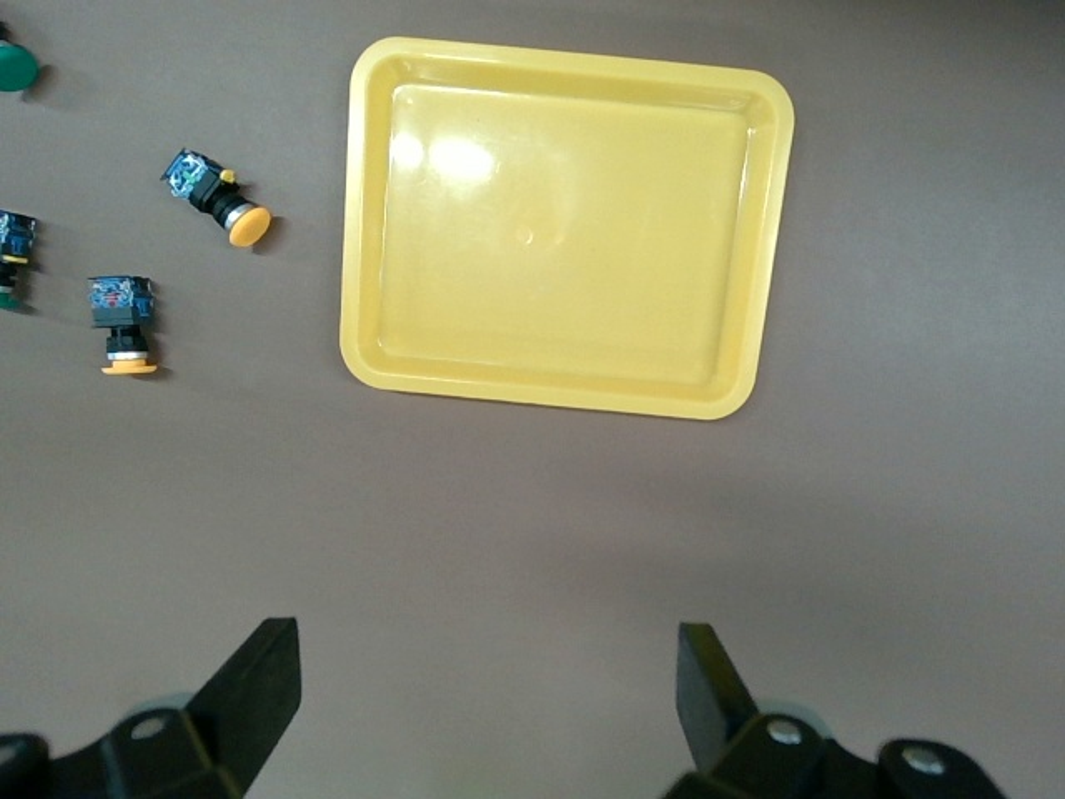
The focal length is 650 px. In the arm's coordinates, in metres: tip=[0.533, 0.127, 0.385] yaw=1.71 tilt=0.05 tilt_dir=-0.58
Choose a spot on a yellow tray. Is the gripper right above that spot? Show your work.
Yellow tray: pixel (559, 232)
Going straight down, the gripper lands at: (533, 406)
Gap right in the image ≈ 0.023 m
Gap up in the image ≈ 0.141 m
Image right, in the arm's axes = (cos(yaw), sin(yaw)) = (cos(1.71), sin(1.71)) = (-0.139, 0.990)
Image up, in the arm's axes = (-sin(yaw), cos(yaw)) = (-0.990, -0.139)
Move = gap right × image right + gap up × image up = 0.023 × (-0.139, 0.990) + 0.141 × (-0.990, -0.139) = (-0.143, 0.003) m
Goal = tip + move = (0.533, 0.127) + (-0.143, 0.003) = (0.390, 0.130) m
Length of the move = √((-0.143)² + 0.003²) = 0.143 m
Lined up (within 0.02 m)? 0.143 ≥ 0.02, so no
